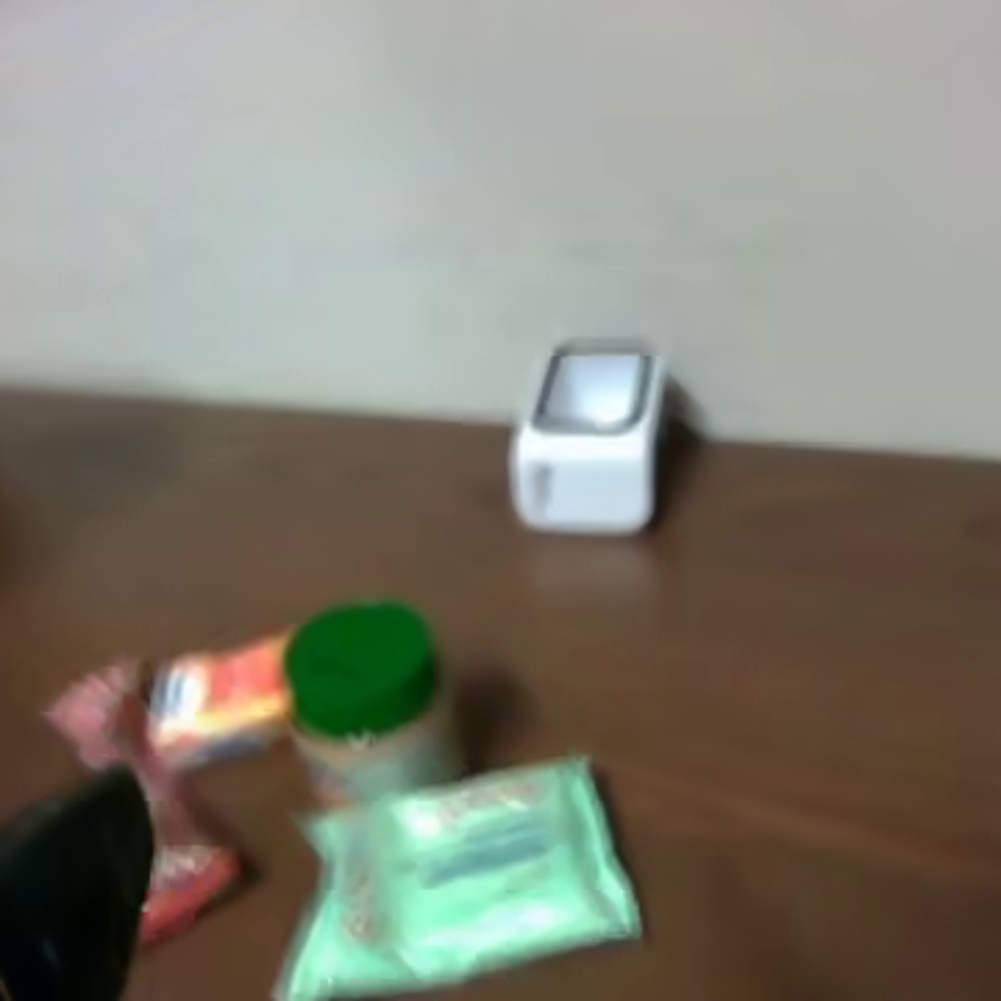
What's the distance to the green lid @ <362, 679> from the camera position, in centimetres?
Approx. 34.7 cm
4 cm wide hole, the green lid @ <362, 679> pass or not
No
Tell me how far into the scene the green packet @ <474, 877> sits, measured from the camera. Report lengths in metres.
Approx. 0.334 m
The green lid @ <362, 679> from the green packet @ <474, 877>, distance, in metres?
Approx. 0.085 m
